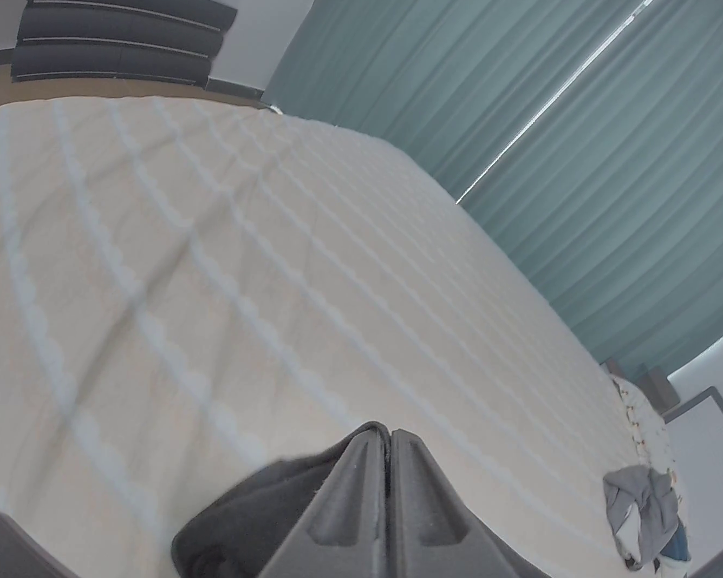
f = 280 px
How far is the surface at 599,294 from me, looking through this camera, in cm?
Somewhere near 122.7 centimetres.
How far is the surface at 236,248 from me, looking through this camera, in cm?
Somewhere near 28.3 centimetres.
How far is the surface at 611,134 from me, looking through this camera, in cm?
Somewhere near 94.0 centimetres.
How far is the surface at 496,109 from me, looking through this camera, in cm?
Somewhere near 121.4 centimetres.
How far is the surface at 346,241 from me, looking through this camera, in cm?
Somewhere near 41.3 centimetres.
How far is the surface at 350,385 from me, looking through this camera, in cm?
Somewhere near 25.9 centimetres.
